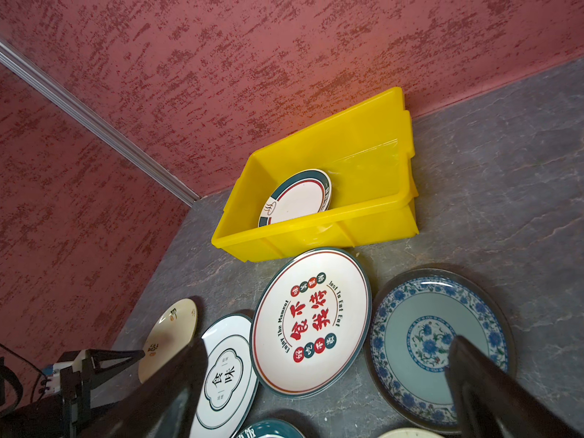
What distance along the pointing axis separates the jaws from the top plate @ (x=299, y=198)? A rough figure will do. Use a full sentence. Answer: The forward offset of the top plate @ (x=299, y=198) from the gripper's fingertips along the tool axis is 429 millimetres.
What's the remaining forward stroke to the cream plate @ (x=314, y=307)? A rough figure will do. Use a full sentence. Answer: In the pointing direction, the distance still to close between the jaws and the cream plate @ (x=314, y=307) is 210 millimetres.
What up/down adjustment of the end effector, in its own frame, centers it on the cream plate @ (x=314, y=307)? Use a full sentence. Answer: The up/down offset of the cream plate @ (x=314, y=307) from the tool axis, in the gripper's own frame, is 200 millimetres down.
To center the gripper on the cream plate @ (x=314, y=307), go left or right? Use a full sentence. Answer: With respect to the fingers, the cream plate @ (x=314, y=307) is located on the left.
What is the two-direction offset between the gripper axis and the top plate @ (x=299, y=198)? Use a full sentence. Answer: To line the gripper up with the top plate @ (x=299, y=198) in its own frame, it should move 46 millimetres left and 126 millimetres down.
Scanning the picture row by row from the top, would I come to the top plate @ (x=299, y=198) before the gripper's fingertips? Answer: Yes.
